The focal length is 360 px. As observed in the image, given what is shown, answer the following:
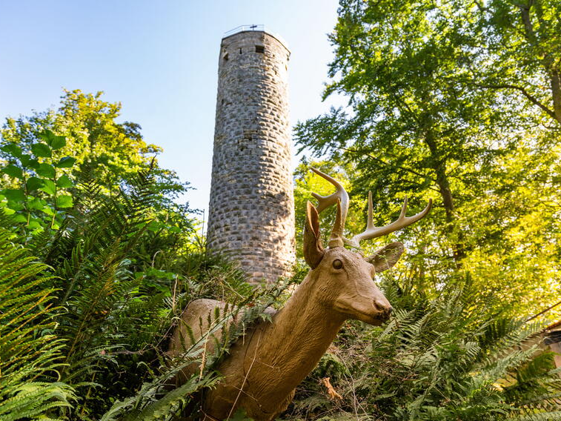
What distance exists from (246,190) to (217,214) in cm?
79

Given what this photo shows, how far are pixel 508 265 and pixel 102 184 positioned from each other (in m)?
8.53

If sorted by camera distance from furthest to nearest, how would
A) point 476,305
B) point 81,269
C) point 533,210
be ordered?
1. point 533,210
2. point 476,305
3. point 81,269

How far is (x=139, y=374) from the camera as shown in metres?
1.52

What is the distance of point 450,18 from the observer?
11311mm

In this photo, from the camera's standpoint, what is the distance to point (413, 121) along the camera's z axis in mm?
10041

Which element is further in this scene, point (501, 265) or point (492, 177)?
point (492, 177)

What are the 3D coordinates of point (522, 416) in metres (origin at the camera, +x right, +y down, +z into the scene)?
(1.10, 0.94, 1.69)

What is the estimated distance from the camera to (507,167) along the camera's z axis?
997 centimetres

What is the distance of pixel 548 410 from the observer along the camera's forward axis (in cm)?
182

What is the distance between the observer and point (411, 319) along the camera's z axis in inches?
99.0

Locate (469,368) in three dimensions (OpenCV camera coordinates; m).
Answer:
(1.06, 0.89, 2.07)

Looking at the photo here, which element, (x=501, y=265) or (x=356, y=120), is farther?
(x=356, y=120)

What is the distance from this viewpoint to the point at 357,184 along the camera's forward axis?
35.9 ft

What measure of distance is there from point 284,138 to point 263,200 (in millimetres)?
1844

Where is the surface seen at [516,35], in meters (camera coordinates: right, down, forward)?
(6.39, -4.76, 10.03)

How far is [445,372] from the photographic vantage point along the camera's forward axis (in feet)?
6.51

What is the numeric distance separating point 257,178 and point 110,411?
6838 mm

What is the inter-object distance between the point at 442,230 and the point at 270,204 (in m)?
4.56

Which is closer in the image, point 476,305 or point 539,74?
point 476,305

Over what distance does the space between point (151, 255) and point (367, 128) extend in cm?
842

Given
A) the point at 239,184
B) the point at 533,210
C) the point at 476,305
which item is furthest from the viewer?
the point at 533,210

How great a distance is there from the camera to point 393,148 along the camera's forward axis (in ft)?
35.6
